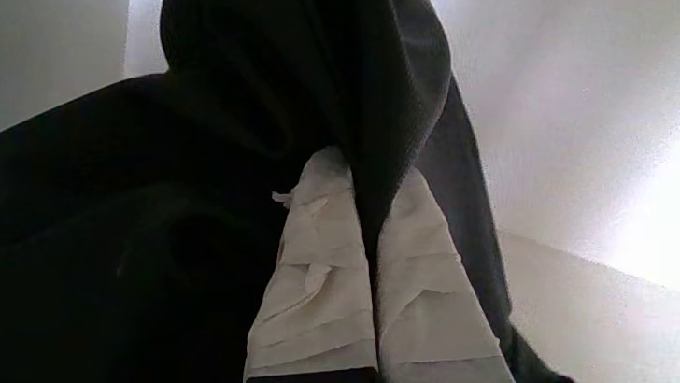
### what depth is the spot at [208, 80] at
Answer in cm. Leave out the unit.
12.9

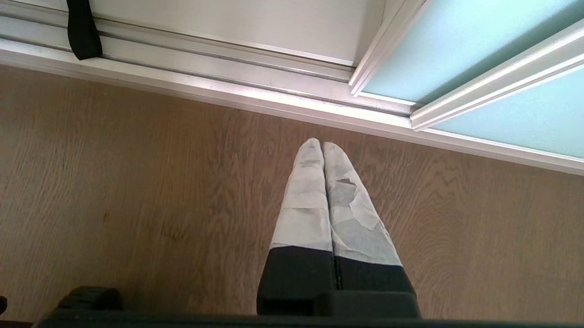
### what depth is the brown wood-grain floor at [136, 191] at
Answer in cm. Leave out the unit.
60.2

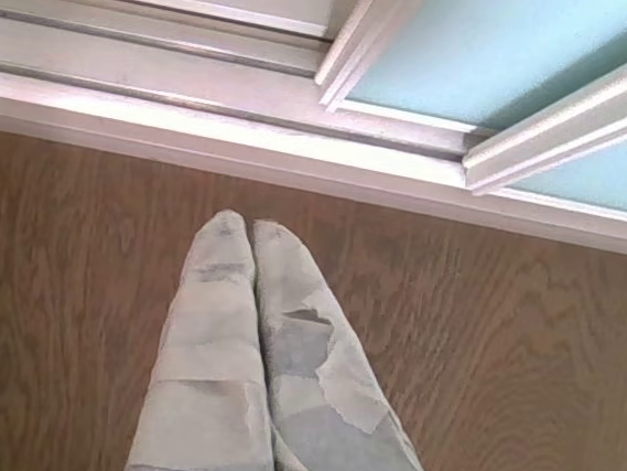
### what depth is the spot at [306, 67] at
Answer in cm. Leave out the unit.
56.7

